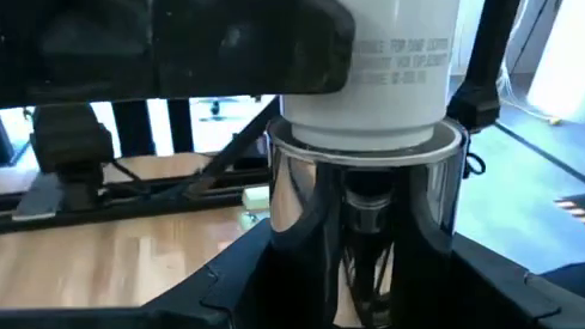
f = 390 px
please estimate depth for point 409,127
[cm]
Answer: 6.8
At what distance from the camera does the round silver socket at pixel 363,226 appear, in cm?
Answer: 7.1
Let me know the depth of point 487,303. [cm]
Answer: 6.8
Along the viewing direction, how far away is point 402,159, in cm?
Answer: 6.7
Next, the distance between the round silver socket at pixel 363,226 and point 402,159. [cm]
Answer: 1.4
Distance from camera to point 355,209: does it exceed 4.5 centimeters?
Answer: yes
